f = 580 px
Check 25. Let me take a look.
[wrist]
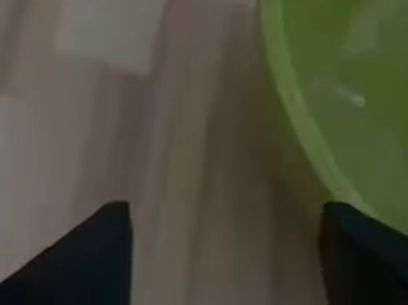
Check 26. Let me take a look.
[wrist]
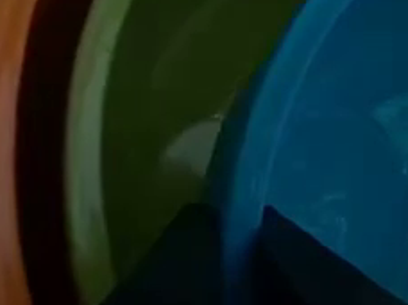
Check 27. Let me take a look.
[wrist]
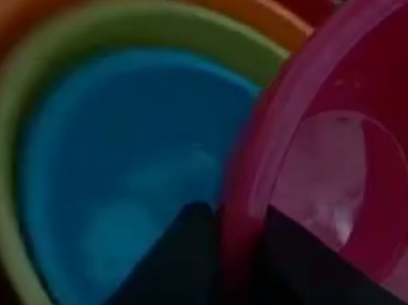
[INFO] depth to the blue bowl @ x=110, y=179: 20.4 cm
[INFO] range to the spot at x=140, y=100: 21.4 cm
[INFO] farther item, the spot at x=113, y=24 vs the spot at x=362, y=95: the spot at x=113, y=24
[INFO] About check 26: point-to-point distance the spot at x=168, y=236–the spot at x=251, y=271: 1.5 cm
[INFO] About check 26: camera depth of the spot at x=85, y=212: 9.8 cm
